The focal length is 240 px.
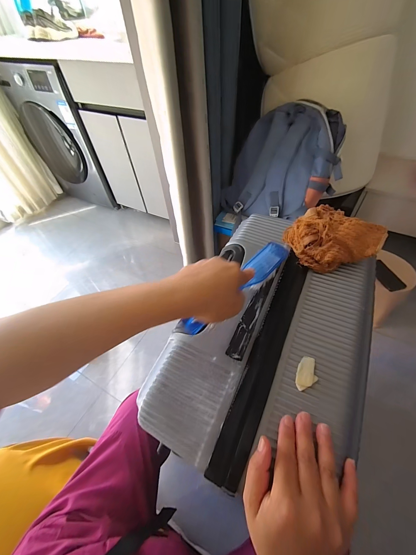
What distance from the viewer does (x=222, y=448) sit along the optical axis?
26.6cm

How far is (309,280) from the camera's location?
405 mm

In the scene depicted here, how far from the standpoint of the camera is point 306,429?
263mm

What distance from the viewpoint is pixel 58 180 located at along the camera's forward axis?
1.721 metres

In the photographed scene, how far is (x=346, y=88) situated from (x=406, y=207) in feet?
1.851

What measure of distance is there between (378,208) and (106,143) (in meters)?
1.438

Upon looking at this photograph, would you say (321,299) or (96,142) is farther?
(96,142)

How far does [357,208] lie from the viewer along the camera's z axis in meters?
1.131

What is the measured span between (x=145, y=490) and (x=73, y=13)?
225.2 centimetres

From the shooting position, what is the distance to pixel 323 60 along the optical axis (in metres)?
0.808

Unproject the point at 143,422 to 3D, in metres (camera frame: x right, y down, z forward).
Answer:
(-0.079, 0.177, 0.296)

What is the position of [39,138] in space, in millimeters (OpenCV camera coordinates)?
(-1021, -840, 1464)

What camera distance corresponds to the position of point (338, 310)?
36.5 cm

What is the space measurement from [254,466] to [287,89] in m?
1.103

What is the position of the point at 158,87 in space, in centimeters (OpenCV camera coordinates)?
(-11.2, -42.7, 54.6)

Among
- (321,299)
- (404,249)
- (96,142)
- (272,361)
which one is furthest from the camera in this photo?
(96,142)

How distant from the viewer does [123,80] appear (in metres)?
1.389

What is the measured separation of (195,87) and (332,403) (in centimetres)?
69.4

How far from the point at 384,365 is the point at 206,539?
2.882 feet

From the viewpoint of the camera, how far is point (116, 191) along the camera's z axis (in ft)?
5.114

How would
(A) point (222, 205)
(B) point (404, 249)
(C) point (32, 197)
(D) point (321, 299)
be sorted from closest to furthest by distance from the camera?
1. (D) point (321, 299)
2. (A) point (222, 205)
3. (B) point (404, 249)
4. (C) point (32, 197)

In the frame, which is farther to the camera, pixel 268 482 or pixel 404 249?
pixel 404 249

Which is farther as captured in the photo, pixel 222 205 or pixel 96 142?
pixel 96 142
